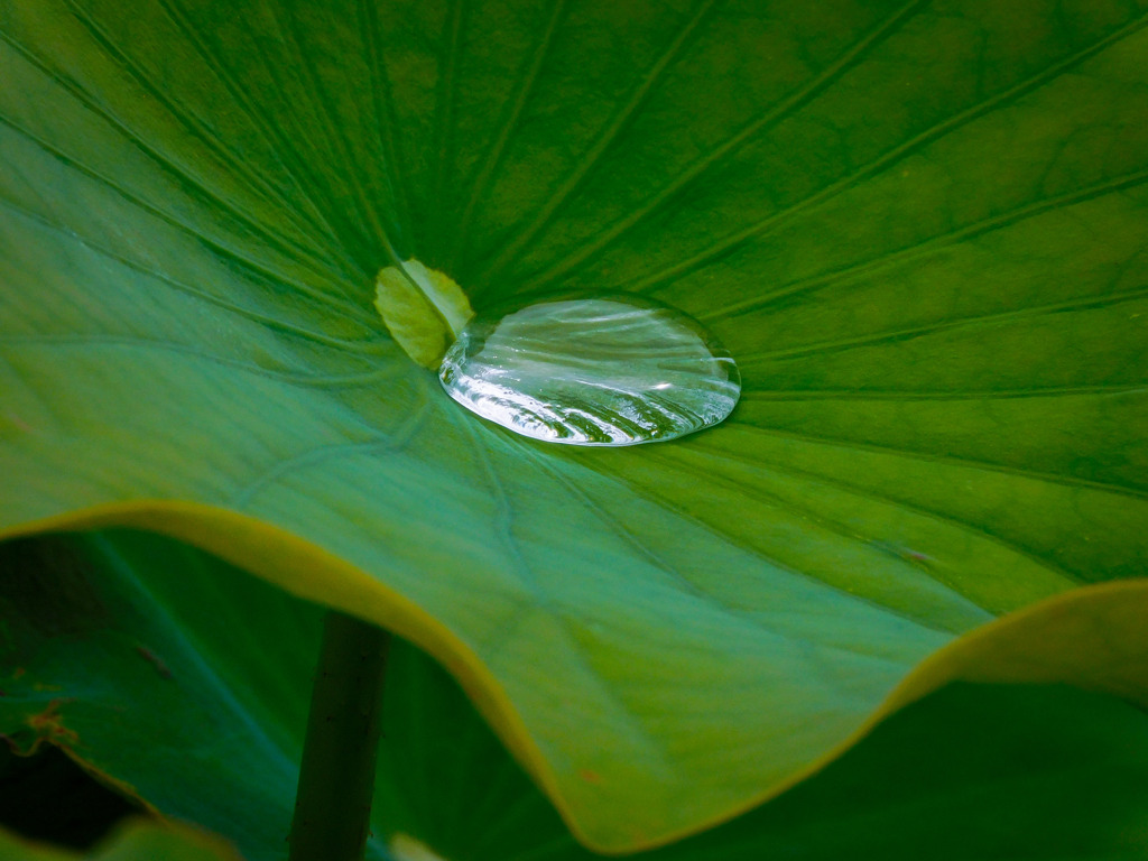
From where the picture was taken, the large water droplet at pixel (592, 371) is about 286 millimeters away.
Looking through the camera, the small leaf fragment at pixel (422, 309) is about 285 millimeters away.
The point at (141, 46) appears at a camera distance of 273 millimeters.
The point at (612, 431) sits 269 millimeters from the camera.
The depth of the point at (674, 451) is 267 millimeters.
The camera depth at the point at (510, 27) is 305 millimeters.
